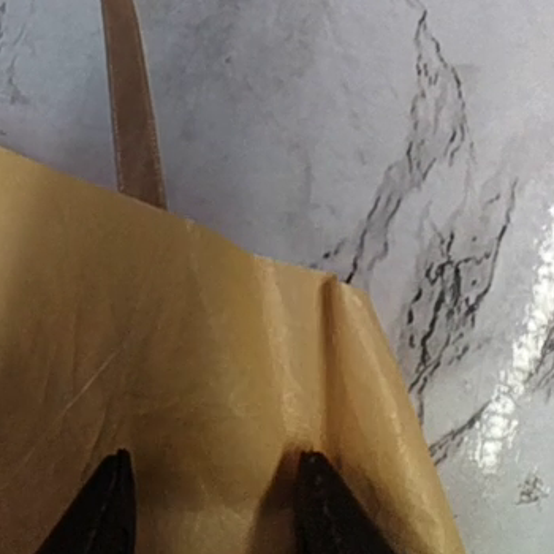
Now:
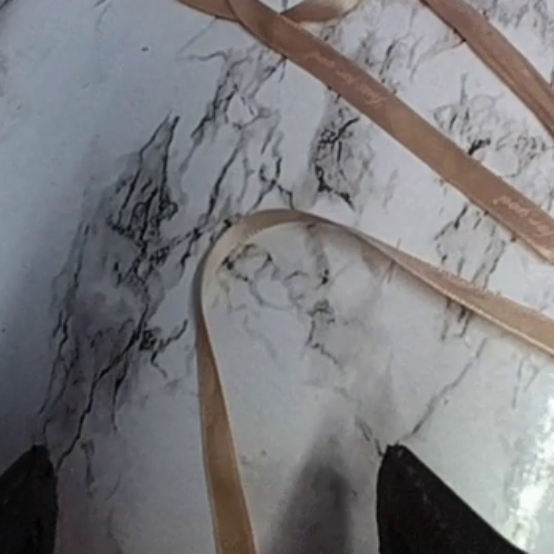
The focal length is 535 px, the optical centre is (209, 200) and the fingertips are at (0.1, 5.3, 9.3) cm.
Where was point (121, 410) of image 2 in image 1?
out of view
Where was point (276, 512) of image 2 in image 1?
[165, 16]
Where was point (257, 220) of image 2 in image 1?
out of view
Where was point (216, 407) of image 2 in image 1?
out of view
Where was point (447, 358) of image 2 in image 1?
out of view
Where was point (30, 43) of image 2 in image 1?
out of view
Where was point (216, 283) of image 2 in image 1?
out of view
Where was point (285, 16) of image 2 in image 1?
out of view
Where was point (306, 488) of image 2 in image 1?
out of view
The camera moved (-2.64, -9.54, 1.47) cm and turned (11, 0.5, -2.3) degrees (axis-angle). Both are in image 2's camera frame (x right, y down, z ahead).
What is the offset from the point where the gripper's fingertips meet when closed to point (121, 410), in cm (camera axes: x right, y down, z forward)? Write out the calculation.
In image 1: out of view, so can't triangulate
Depth ≈ 13.3 cm
Right of the camera ≈ -2.3 cm
Down from the camera ≈ 5.5 cm
Offset = (right, down, depth) - fingertips = (-2.3, 5.5, 13.3) - (0.1, 5.3, 9.3) = (-2.4, 0.2, 4.0) cm
If I closed now, would that point be between the fingertips? no
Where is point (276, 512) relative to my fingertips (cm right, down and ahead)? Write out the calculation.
In image 1: (165, 16)
Lens distortion: too large to triangulate
Depth ≈ 11.4 cm
Right of the camera ≈ 1.6 cm
Down from the camera ≈ 7.5 cm
Offset = (right, down, depth) - fingertips = (1.6, 7.5, 11.4) - (0.1, 5.3, 9.3) = (1.5, 2.2, 2.1) cm
If I closed now, would that point be between the fingertips? no
